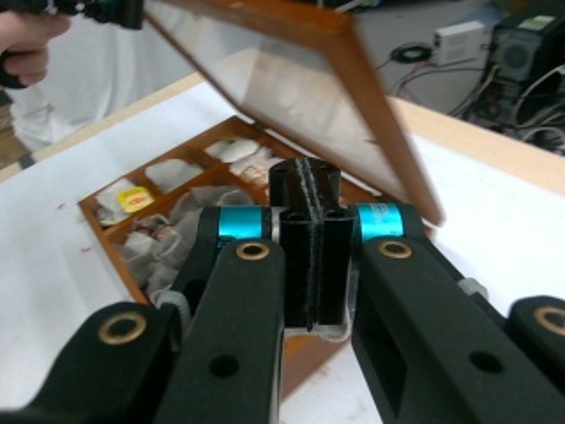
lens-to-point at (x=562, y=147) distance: 131.2 centimetres.
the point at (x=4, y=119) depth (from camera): 169.7 centimetres.
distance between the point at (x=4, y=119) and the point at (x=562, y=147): 225.1 centimetres.
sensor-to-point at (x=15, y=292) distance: 37.1 centimetres.
